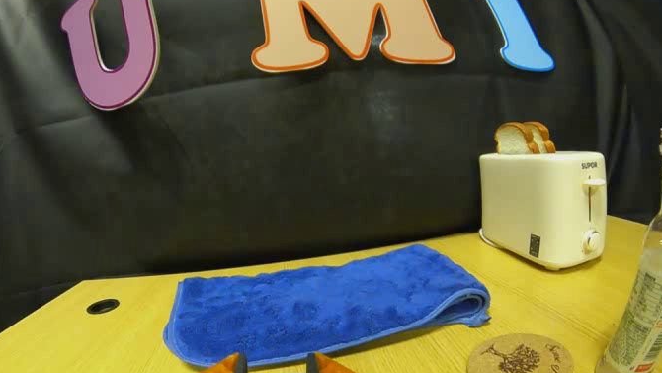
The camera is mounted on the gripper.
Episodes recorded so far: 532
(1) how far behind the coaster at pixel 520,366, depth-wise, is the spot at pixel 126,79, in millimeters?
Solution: Approximately 231mm.
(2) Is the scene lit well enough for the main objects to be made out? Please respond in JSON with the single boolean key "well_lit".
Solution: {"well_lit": true}
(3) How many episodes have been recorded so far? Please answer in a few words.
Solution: 532 episodes
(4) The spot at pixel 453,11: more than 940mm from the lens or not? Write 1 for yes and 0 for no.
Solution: 0
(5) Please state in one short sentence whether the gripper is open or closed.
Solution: The gripper appears to be open, as there is a gap between its two fingertips.
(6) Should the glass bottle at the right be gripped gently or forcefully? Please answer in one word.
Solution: Gently
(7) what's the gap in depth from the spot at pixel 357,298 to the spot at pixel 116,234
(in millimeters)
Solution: Approximately 172mm.
